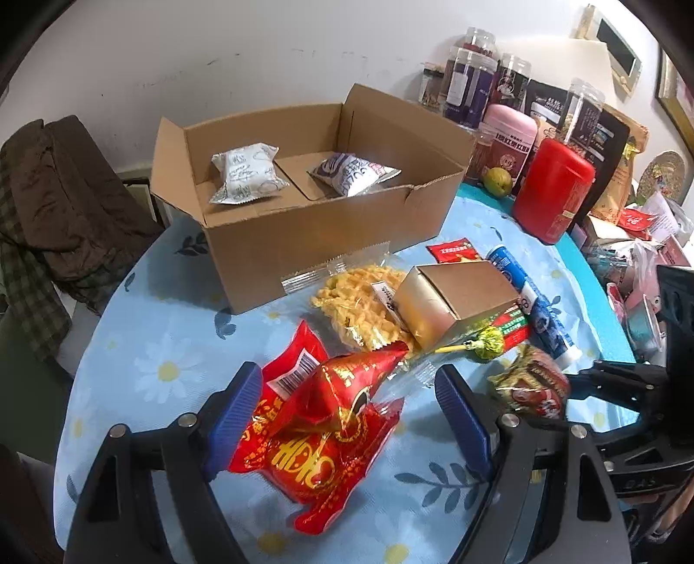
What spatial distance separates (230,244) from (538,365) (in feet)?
0.651

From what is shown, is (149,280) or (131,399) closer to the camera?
(131,399)

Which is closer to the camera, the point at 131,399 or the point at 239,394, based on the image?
the point at 239,394

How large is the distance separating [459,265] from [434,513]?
16.7 centimetres

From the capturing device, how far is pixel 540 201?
0.295 m

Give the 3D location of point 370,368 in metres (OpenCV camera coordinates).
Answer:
(0.011, 0.034, 0.118)

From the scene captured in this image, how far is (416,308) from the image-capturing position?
157 millimetres

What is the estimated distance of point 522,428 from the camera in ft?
0.203

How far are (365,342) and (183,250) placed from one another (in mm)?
196

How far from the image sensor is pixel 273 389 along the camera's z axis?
0.128 meters

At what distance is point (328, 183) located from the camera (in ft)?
0.977

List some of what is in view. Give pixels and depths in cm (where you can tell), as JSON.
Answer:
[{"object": "clothes-draped chair", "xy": [65, 195]}, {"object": "gold carton", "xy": [451, 300], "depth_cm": 14.1}, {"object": "green fruit", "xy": [497, 180], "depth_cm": 36.7}, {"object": "cereal packet", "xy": [534, 386], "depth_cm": 11.0}, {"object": "white packet", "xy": [245, 174], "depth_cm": 24.7}, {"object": "red canister", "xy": [551, 191], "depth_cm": 27.3}]

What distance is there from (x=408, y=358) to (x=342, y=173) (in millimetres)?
200

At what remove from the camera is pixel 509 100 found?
309mm

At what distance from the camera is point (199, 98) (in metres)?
0.435

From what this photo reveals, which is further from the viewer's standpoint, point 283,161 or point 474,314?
point 283,161

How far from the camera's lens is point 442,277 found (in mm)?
153

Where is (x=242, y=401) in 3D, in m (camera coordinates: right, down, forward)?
(-0.039, 0.040, 0.088)
